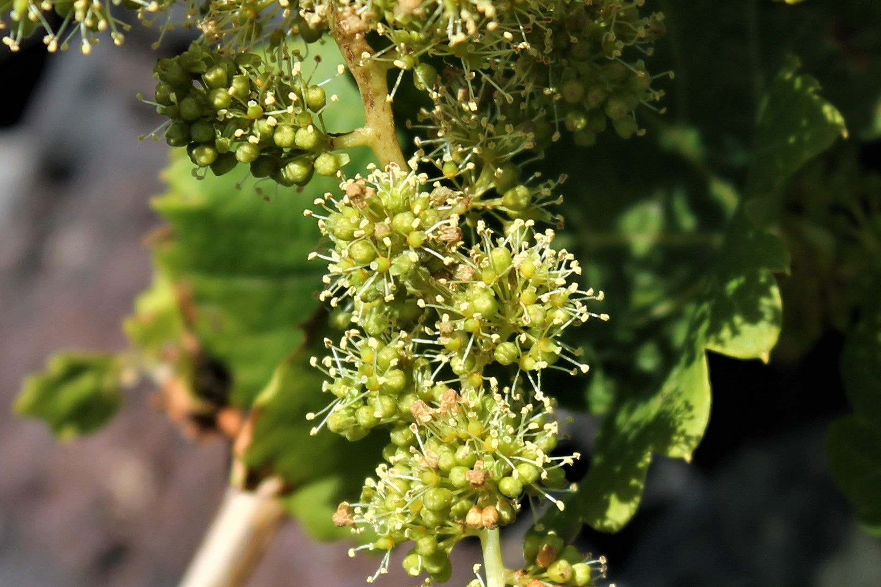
The z-distance from the camera to the green flower cluster at (461, 485) is 19.9 centimetres.
Relative to the camera, the green vine stem at (368, 96) sits at a depth of 20.8 centimetres.
The distance between the lens and pixel (528, 89) is 21.2 centimetres.
Measured in 3D, the distance from the green flower cluster at (461, 485) to the green vine stem at (368, 96) is 4.3 centimetres.
Along the camera's viewing axis, pixel (456, 378) is 20.8 centimetres out.
The direct distance between pixel (566, 84) and pixel (495, 474) works out to 4.5 centimetres.
The camera is separated from pixel (495, 474) by 20.0 centimetres.
